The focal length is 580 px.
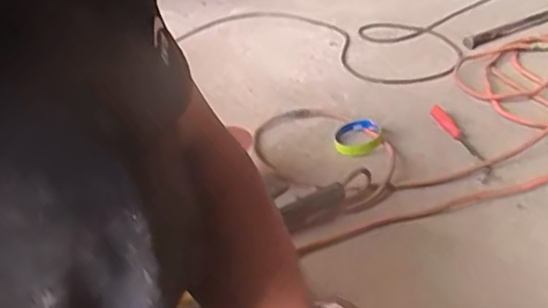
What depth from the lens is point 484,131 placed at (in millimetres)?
981

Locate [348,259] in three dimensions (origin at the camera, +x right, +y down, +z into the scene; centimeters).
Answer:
(9.6, 13.7, 75.1)

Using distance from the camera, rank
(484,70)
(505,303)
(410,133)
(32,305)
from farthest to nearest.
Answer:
1. (484,70)
2. (410,133)
3. (505,303)
4. (32,305)

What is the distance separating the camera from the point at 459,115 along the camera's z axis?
1.027m

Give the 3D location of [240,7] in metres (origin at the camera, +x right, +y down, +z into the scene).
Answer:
(-0.095, -0.409, 1.630)

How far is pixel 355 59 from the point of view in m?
1.288

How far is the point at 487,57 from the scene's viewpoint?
119.2 cm

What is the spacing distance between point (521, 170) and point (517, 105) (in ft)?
0.646

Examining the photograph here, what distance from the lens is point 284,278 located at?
1.312ft

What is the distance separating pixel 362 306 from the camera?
695mm

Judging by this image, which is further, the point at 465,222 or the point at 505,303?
the point at 465,222

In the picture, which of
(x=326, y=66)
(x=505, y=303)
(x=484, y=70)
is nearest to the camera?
(x=505, y=303)

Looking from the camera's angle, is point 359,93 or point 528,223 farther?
point 359,93

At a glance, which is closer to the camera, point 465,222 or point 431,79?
point 465,222

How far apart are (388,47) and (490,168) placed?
1.814ft

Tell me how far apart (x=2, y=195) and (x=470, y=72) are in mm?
1067

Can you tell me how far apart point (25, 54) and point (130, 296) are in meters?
0.121

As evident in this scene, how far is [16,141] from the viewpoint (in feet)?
0.695

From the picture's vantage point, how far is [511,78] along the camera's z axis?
1.120 metres

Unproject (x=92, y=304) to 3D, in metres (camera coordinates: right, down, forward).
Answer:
(-0.084, 0.070, 0.270)

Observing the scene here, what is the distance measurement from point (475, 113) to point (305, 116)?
303 mm

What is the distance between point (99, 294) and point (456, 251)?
0.589 meters

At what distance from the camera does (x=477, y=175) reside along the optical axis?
0.886 meters
